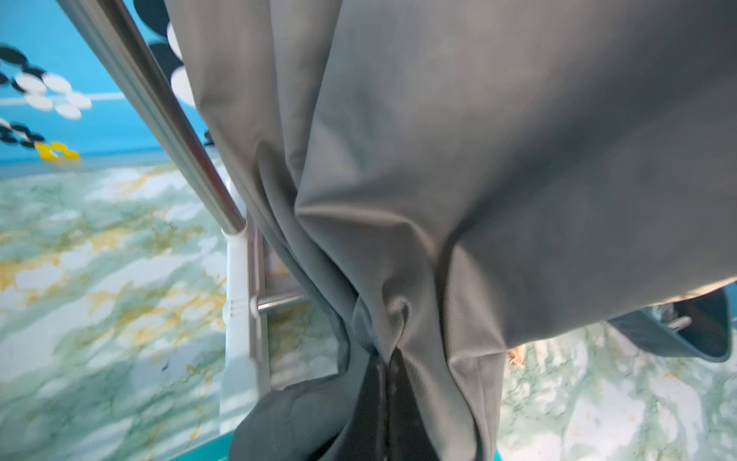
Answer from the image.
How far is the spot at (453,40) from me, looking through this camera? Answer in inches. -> 3.5 inches
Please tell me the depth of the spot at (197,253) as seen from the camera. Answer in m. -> 0.310 meters
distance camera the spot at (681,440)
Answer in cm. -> 31.9 centimeters
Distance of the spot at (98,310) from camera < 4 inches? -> No
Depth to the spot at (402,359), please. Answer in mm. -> 87 millimeters
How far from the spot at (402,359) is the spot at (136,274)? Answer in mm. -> 343 millimeters
